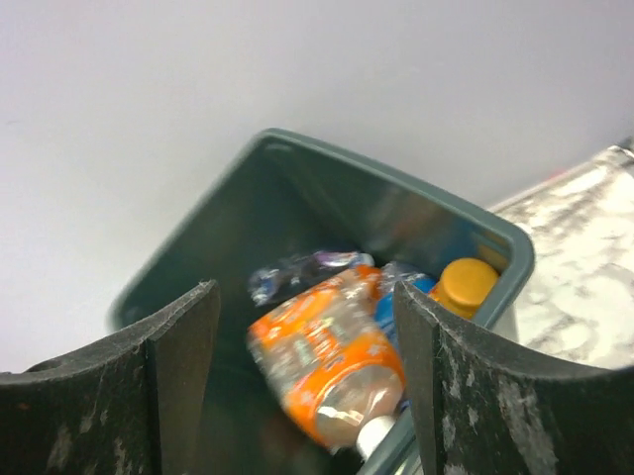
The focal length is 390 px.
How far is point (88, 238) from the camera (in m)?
0.530
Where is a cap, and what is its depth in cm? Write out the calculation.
Position in the image: (372, 432)
Opposite edges: (359, 451), (386, 416)
Size in the image = √((386 − 359)² + (451 − 416)²) = 44 px
Real size ≈ 3.2 cm
Depth = focal length × real size ÷ size in the image = 390 × 3.2 ÷ 44 = 28.4 cm
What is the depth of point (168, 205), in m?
0.513
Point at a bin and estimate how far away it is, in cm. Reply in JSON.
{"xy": [298, 195], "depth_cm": 48.0}
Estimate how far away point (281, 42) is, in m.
0.384
